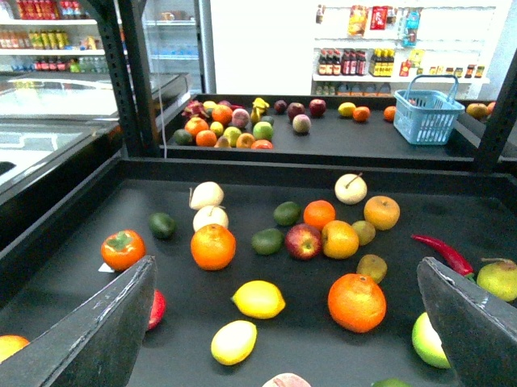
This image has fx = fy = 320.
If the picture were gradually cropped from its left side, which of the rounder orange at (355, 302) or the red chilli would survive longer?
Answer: The red chilli
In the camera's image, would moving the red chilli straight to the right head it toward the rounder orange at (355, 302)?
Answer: No
